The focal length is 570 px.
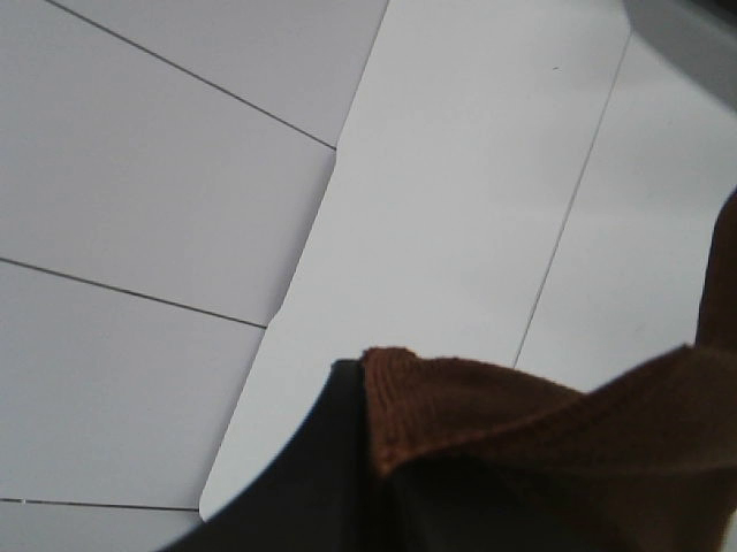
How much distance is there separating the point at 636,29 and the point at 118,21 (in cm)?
69.9

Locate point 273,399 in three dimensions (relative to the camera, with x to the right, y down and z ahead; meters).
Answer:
(-0.169, 0.271, 1.036)

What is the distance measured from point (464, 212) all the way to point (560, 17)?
28.8 cm

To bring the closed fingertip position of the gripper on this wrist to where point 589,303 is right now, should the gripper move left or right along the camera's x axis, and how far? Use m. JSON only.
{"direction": "right", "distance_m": 0.243}

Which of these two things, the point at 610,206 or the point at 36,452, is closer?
the point at 610,206

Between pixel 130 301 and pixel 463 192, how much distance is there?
0.555 meters

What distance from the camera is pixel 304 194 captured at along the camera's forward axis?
41.45 inches

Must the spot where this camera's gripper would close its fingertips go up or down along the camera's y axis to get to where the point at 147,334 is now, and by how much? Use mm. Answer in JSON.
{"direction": "down", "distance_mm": 106}

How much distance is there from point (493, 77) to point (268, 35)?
1.273 ft

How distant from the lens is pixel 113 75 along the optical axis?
0.850 meters

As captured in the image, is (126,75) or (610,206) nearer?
(610,206)

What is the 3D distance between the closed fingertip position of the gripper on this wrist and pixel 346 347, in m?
0.819

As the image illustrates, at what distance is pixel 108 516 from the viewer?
0.979 metres

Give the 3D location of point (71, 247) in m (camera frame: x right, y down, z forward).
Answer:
(-0.441, -0.005, 0.860)

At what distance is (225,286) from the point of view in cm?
100.4

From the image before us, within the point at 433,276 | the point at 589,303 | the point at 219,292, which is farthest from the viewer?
the point at 219,292

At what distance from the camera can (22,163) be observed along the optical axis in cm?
80.3

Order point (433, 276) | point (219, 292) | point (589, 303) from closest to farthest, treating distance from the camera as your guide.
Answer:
point (589, 303), point (433, 276), point (219, 292)

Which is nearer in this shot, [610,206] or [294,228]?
[610,206]

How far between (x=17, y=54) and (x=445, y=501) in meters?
0.909

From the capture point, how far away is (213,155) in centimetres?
95.2

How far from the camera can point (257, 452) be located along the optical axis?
40.27 inches

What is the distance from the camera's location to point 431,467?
0.255 feet

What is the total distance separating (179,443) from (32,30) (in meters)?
0.699

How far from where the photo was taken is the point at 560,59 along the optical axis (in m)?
0.748

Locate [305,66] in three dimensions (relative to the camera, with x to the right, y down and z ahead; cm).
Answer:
(-10.7, -32.7, 100.6)

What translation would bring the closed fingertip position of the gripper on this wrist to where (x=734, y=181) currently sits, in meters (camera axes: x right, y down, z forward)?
(0.348, -0.098, 0.422)
